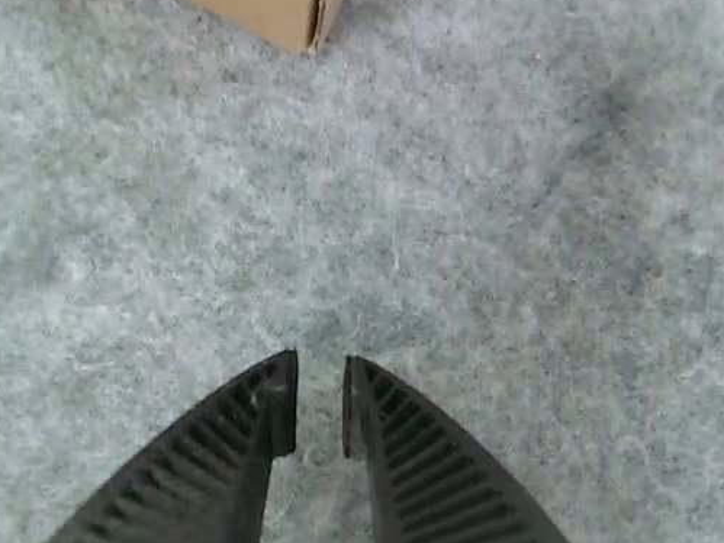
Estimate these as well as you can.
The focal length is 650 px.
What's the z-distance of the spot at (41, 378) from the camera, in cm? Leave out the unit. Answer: 14.6
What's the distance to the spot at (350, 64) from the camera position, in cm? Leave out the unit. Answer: 16.2
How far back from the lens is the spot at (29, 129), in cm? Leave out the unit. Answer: 15.3
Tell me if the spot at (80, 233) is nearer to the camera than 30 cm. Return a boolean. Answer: true
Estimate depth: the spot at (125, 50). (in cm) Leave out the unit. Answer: 15.7
